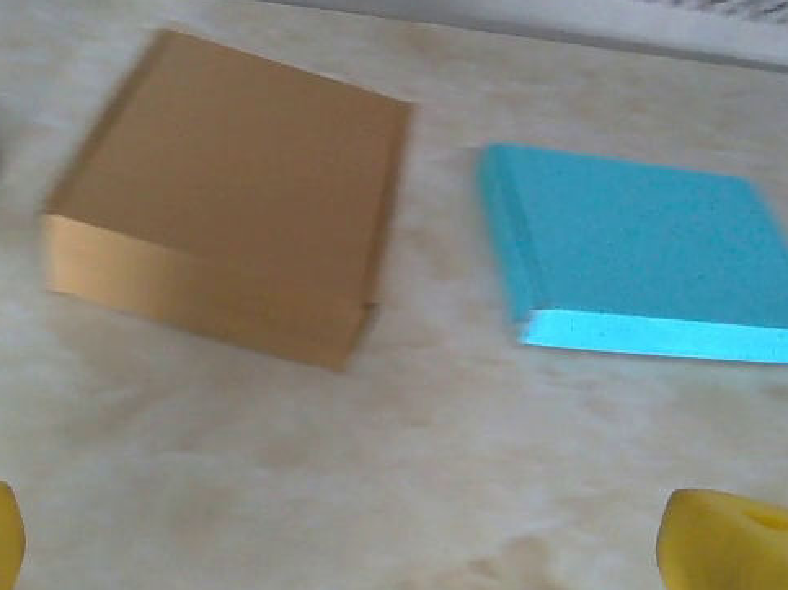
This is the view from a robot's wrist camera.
To grasp the brown cardboard box at pixel (232, 191), the jaws have to slide left.
The lateral offset of the thin blue paper box at pixel (648, 248) from the gripper fingertips is 18 cm to the right.
Along where the gripper points, the separation between its tips and the thin blue paper box at pixel (648, 248) is 28 cm.
The forward distance from the fingertips along the approach axis to the brown cardboard box at pixel (232, 191) is 22 cm.
